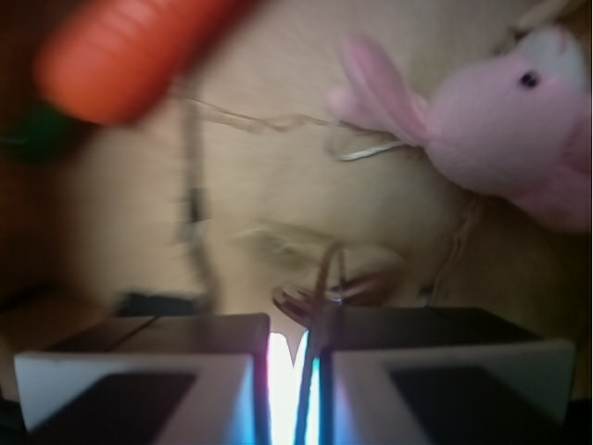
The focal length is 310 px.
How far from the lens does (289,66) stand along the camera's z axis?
10.4 cm

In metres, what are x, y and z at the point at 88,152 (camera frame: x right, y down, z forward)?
(-0.084, -0.032, 0.129)

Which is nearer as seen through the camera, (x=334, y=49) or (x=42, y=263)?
(x=334, y=49)

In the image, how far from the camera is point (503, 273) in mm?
108

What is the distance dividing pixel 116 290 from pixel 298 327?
0.090 meters

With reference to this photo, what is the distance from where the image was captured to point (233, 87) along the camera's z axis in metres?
0.110

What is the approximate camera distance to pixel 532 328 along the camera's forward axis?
0.111 metres

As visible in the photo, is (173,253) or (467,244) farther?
(173,253)

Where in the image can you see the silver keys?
[326, 289]

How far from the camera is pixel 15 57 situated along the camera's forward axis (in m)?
0.121

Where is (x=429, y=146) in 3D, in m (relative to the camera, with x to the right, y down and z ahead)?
(0.038, -0.020, 0.076)

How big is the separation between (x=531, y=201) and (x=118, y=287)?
0.164m

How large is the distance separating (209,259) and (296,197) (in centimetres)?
4.7

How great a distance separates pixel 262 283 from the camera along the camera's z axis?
13.2cm

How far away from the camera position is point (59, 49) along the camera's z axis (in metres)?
0.092

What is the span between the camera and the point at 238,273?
133 millimetres

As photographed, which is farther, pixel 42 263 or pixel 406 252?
pixel 42 263
